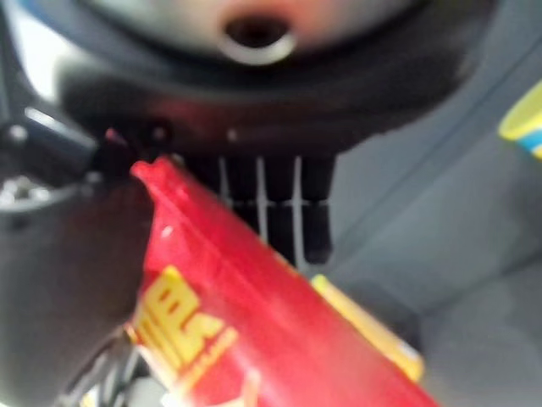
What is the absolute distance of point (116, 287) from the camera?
0.213 feet

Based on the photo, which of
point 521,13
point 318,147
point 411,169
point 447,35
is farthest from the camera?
point 411,169

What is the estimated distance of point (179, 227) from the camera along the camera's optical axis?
0.084 metres

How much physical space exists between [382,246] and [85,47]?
0.474 meters

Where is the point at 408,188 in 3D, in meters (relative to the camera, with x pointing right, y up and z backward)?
(0.215, 0.036, -0.385)

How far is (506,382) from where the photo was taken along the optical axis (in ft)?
0.872

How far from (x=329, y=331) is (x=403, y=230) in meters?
0.394

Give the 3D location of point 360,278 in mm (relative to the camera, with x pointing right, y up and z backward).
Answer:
(183, -131, -500)

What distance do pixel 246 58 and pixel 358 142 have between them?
38 mm

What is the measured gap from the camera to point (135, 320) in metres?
0.080

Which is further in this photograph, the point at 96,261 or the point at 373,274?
the point at 373,274

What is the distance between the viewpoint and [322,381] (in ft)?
0.231

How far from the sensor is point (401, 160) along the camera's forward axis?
374mm

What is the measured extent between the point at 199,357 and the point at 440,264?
0.450 m

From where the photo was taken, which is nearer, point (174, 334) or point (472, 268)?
point (174, 334)

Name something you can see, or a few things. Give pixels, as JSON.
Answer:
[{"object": "red can", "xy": [255, 322]}]

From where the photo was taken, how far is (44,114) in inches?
2.13

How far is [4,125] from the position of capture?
0.173ft
